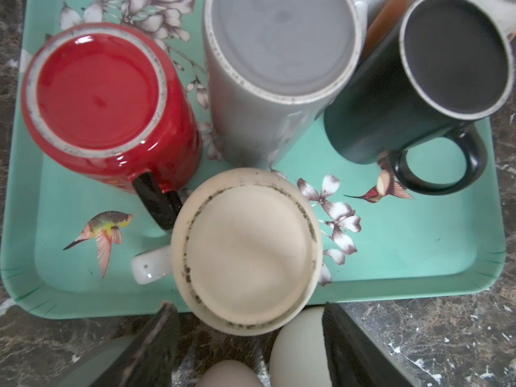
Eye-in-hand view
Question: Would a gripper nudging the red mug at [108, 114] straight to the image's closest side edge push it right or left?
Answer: Left

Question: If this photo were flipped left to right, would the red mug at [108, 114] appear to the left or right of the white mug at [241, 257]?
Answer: Right

